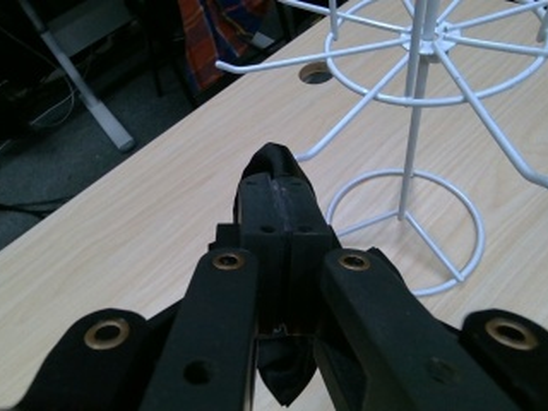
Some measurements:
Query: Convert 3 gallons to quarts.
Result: 12 quarts
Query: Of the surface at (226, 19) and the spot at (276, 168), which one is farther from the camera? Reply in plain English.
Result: Probably the surface at (226, 19).
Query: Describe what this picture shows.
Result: A black gripper reaches over a light wood-grain table where a white wire rack with radiating arms stands, with a dark floor and some plaid fabric beyond the table.
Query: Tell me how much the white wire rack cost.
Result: Can't tell from the photo
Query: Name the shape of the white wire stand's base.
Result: A circular ring
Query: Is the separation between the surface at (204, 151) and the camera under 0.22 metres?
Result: Nope
